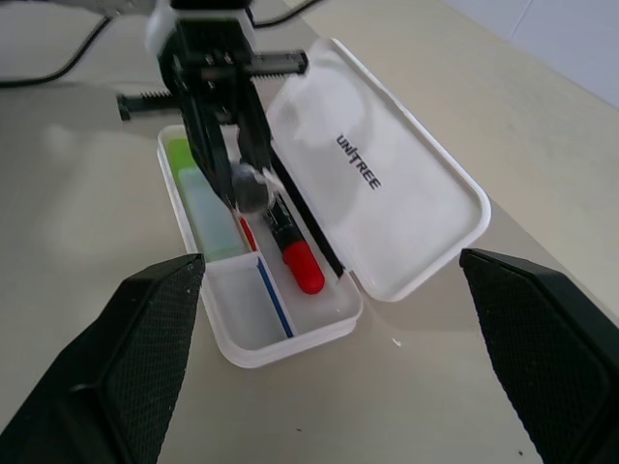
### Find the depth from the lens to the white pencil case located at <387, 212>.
232 mm

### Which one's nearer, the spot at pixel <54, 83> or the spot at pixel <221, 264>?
the spot at pixel <221, 264>

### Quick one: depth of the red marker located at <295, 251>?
244 mm

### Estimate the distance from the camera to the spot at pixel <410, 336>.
232 mm

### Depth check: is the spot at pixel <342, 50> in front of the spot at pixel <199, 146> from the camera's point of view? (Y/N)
N

